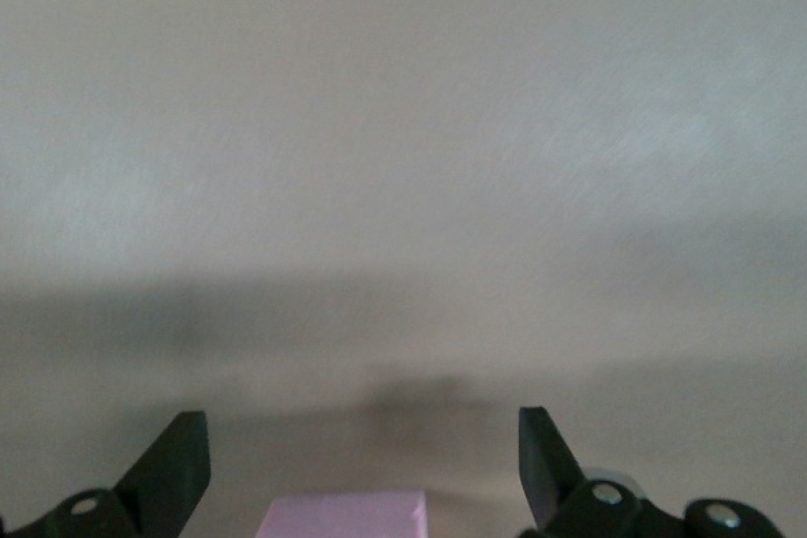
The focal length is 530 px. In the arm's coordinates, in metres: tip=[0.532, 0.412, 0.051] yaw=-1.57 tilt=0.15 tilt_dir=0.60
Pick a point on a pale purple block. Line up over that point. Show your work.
Pale purple block: at (359, 520)
Where the gripper would land: (383, 372)
Offset right in the image ≈ -0.007 m
Offset up in the image ≈ -0.052 m
Image right, in the arm's axes = (cos(yaw), sin(yaw)) = (cos(-1.57), sin(-1.57)) = (0.001, -1.000)
Image up, in the arm's axes = (-sin(yaw), cos(yaw)) = (1.000, 0.001)
Move = offset right × image right + offset up × image up = -0.007 × (0.001, -1.000) + (-0.052) × (1.000, 0.001) = (-0.052, 0.007) m
New position = tip + move = (0.532, 0.412) + (-0.052, 0.007) = (0.480, 0.419) m
Length of the move = √((-0.052)² + 0.007²) = 0.052 m
Lined up to begin with (within 0.02 m)? 0.052 ≥ 0.02, so no
